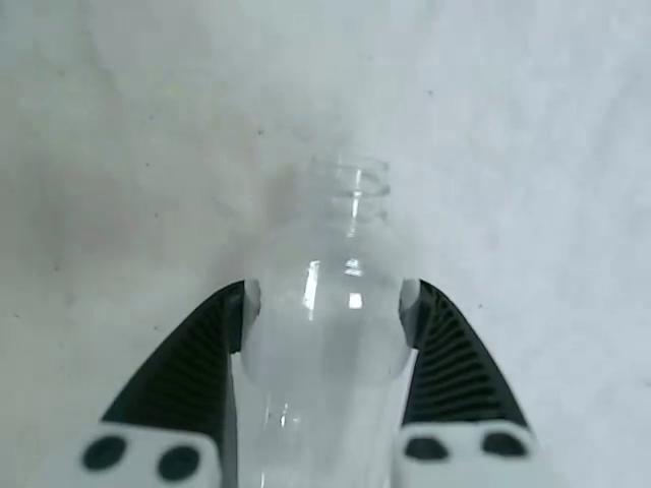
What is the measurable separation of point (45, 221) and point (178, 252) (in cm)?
4.0

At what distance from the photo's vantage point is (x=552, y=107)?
0.12 metres

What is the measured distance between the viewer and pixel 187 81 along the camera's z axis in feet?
0.41

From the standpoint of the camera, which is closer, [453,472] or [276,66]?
[453,472]

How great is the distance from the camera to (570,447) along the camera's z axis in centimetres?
15.6

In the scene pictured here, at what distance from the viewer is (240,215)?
136 millimetres

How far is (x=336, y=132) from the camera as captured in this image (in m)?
0.13

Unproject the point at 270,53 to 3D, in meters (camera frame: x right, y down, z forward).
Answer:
(-0.017, -0.050, 0.121)

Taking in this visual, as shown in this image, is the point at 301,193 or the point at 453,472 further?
the point at 301,193

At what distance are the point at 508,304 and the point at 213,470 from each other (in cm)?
10.2

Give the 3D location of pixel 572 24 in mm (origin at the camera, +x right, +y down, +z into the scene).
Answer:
(60, -56, 117)

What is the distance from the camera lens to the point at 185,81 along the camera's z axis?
0.405 ft

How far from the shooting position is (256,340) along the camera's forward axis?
143 mm

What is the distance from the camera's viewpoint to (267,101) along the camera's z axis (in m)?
0.12

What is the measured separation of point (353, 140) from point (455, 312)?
54 mm

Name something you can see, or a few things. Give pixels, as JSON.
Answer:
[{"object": "clear bottle", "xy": [342, 284]}]

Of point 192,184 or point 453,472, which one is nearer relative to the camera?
point 453,472
